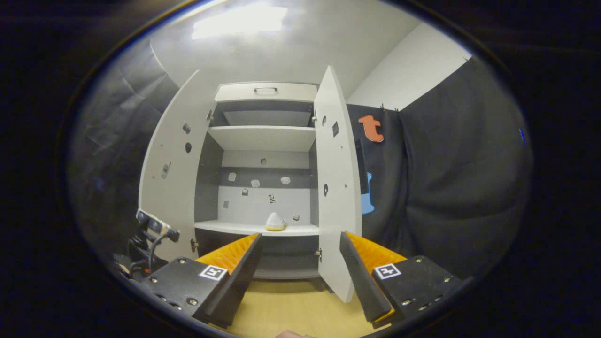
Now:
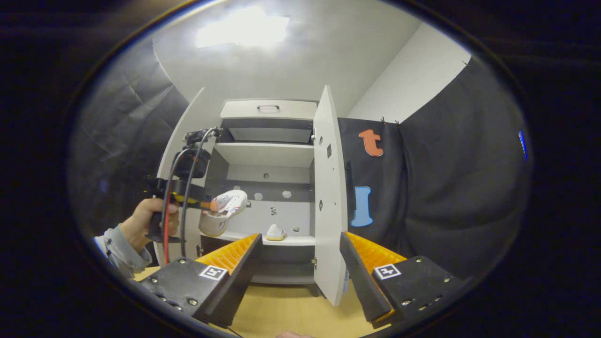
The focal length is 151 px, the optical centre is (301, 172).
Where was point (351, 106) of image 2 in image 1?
[350, 92]
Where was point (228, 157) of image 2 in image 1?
[222, 142]
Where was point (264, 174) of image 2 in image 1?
[261, 160]
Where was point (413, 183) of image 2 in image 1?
[414, 171]
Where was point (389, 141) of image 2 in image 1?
[389, 127]
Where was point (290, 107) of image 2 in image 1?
[289, 89]
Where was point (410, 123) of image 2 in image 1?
[410, 111]
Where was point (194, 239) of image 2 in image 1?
[188, 232]
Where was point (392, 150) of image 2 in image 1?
[393, 137]
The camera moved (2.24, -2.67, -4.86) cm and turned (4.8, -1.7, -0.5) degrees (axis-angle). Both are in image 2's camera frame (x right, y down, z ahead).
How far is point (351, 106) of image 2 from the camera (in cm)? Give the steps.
In image 1: (350, 92)
Lens distortion: too large to triangulate
Estimated depth ≈ 252.7 cm
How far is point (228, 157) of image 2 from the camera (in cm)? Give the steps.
In image 1: (222, 142)
Lens distortion: too large to triangulate
Estimated depth ≈ 80.7 cm
